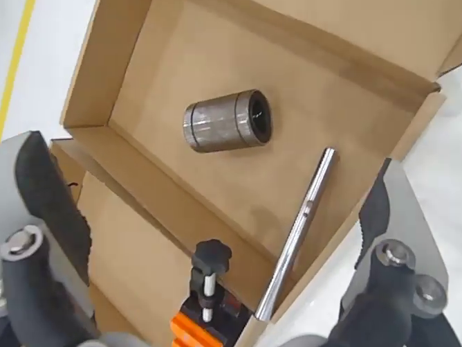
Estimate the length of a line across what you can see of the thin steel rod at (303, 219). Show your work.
Real size ~ 15.1 cm
Endpoints: (261, 321), (333, 148)
Size in the image = sqrt((333 - 261)**2 + (321 - 148)**2) = 187 px
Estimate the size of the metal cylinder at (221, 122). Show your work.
Real size ~ 8.3 cm
Endpoints: (183, 127), (271, 116)
Size in the image = sqrt((271 - 183)**2 + (127 - 116)**2) = 89 px
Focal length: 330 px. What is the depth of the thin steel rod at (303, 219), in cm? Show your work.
Depth = focal length * real size / size in the image = 330 * 15.1 / 187 = 26.6 cm
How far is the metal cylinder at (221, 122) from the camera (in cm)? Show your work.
Depth = focal length * real size / size in the image = 330 * 8.3 / 89 = 30.8 cm
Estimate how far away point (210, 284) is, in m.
0.283
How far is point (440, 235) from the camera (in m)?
0.250
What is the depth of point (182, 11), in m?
0.362
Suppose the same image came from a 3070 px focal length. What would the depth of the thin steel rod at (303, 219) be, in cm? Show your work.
Depth = focal length * real size / size in the image = 3070 * 15.1 / 187 = 247.9 cm
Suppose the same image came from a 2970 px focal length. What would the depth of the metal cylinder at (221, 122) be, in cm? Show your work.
Depth = focal length * real size / size in the image = 2970 * 8.3 / 89 = 277.0 cm
